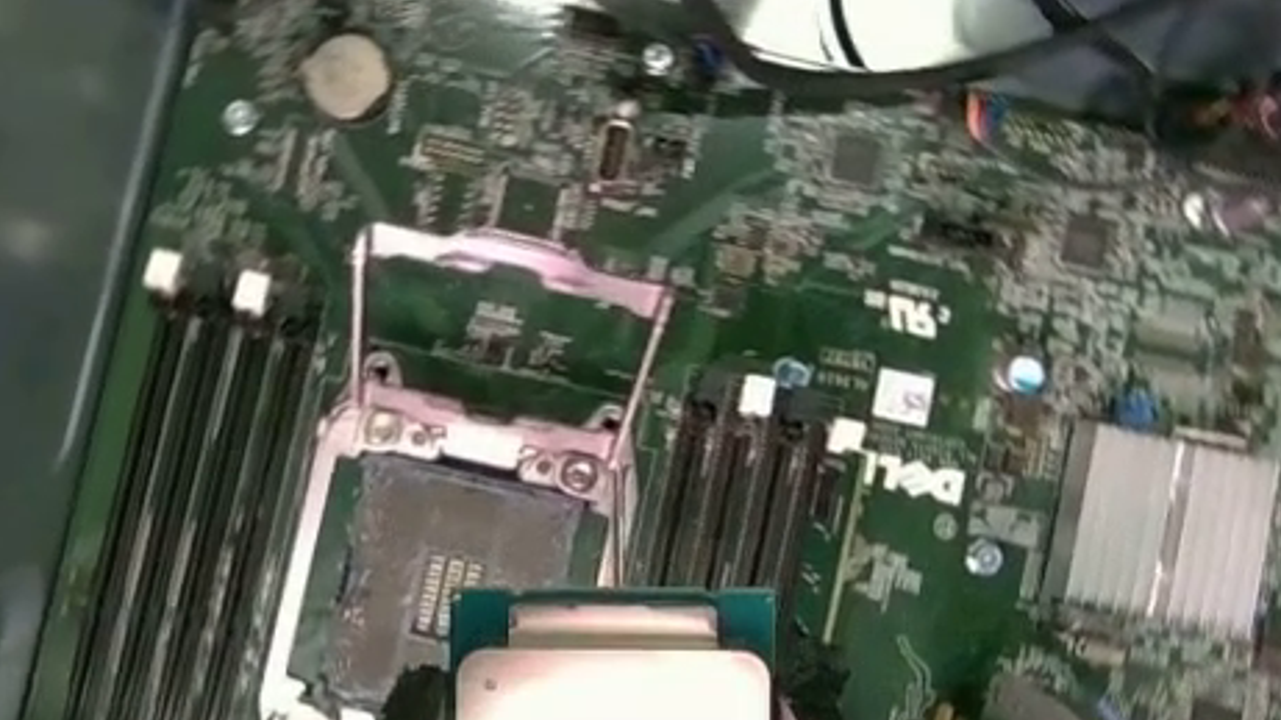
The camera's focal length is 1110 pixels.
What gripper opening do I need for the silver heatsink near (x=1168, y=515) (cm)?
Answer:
4.8 centimetres
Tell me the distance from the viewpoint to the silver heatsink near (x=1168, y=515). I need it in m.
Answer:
0.250 metres
